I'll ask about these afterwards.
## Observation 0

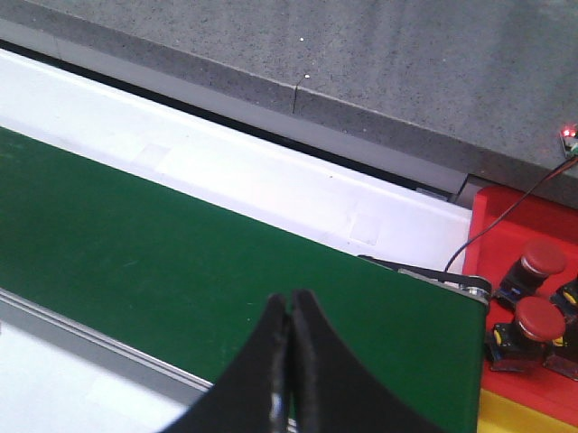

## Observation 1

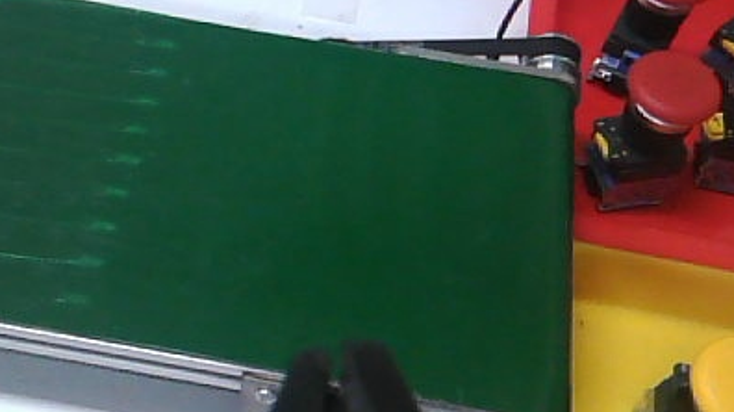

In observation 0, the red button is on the right.
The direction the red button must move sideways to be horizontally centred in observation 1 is left.
